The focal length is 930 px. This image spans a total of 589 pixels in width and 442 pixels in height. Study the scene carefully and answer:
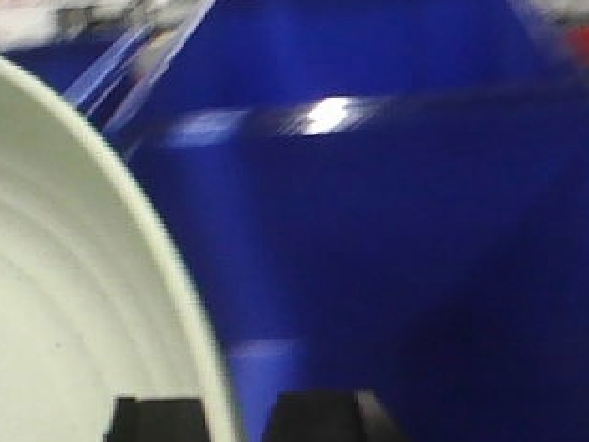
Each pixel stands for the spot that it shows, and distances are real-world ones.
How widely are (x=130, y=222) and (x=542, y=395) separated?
51.5 centimetres

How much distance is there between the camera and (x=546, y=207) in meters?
0.621

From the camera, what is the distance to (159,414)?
0.109 metres

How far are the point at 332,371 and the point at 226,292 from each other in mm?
90

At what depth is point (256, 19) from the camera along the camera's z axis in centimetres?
123.5

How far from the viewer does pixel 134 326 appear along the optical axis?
158 mm

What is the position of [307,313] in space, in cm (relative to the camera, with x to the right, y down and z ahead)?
(0.9, 6.5, 65.4)

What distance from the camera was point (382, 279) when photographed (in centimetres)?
63.8

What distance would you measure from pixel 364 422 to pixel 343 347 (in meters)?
0.544

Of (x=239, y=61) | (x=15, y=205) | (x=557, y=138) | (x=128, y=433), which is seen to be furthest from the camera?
(x=239, y=61)

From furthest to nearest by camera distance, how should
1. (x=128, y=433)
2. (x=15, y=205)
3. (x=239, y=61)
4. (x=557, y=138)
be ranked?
(x=239, y=61) > (x=557, y=138) > (x=15, y=205) > (x=128, y=433)

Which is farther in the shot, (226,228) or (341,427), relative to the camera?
(226,228)

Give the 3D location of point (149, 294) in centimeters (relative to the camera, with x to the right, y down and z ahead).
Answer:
(-2.4, 1.2, 15.3)

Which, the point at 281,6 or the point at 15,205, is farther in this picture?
the point at 281,6

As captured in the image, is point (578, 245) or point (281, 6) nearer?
point (578, 245)

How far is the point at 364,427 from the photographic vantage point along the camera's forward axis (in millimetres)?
107

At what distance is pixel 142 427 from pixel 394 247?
532mm

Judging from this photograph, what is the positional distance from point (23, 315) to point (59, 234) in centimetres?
1.9

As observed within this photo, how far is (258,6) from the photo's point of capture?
4.021 ft

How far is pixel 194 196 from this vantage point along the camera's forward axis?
0.611m

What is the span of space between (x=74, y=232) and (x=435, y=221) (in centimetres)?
47.7

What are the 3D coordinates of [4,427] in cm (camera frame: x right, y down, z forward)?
(-5.4, 3.8, 17.1)

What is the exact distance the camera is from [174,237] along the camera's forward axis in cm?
58.7
